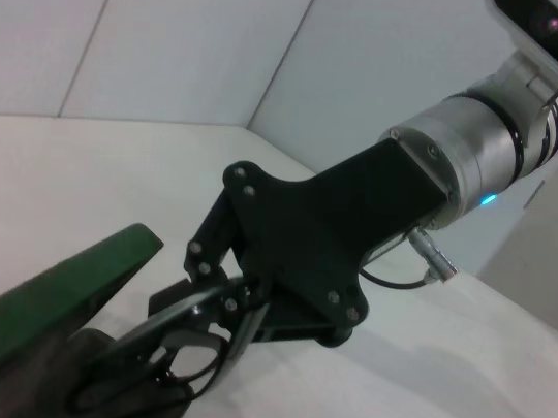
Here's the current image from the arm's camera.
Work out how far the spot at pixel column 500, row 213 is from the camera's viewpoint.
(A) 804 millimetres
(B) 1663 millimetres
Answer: (A) 804 millimetres
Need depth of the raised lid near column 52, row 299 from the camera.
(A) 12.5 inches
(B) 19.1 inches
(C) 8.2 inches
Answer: (C) 8.2 inches
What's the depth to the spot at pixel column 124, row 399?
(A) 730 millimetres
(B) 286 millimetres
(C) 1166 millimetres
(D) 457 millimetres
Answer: (B) 286 millimetres
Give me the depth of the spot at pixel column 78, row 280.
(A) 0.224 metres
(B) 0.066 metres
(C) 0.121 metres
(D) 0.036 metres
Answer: (A) 0.224 metres
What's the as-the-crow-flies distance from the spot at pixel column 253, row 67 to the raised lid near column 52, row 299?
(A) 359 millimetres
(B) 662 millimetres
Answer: (B) 662 millimetres
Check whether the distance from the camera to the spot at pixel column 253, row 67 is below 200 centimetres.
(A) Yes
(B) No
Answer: (A) Yes
